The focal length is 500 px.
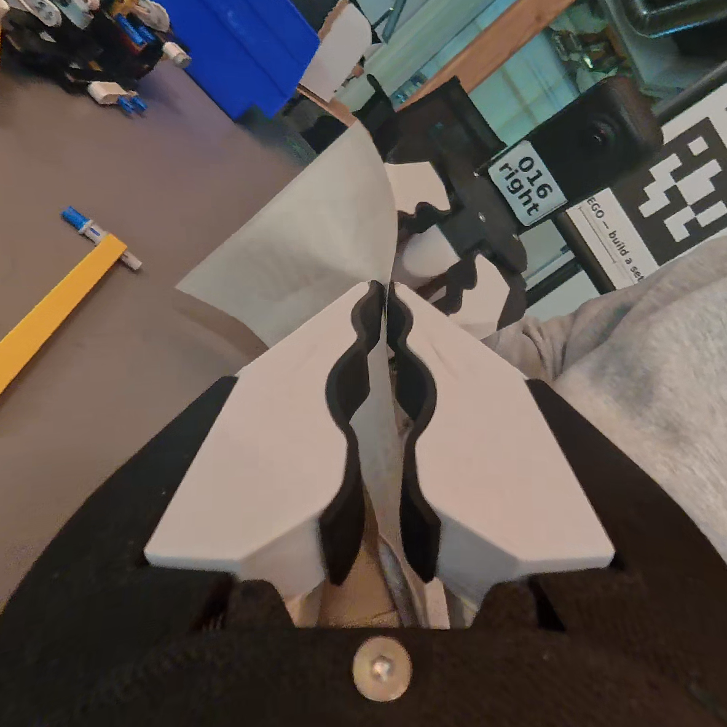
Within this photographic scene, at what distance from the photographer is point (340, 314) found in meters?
0.114

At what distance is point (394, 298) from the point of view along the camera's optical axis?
12.1 cm

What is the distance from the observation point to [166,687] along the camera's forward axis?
52 millimetres

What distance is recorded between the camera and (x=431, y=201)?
0.205 meters

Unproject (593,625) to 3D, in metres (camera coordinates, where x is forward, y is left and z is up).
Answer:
(0.058, -0.027, -0.030)

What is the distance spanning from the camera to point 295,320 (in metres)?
0.164

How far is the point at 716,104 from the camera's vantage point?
2.051 ft

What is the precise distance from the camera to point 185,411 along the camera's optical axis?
0.090 m

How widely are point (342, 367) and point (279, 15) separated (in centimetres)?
39.1

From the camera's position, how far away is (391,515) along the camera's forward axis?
22.7 cm

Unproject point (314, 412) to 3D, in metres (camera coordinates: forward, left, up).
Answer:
(0.088, 0.008, -0.008)

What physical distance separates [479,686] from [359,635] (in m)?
0.013

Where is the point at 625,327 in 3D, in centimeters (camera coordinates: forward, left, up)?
(32.7, -18.0, 2.6)

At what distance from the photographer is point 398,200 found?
7.10 inches
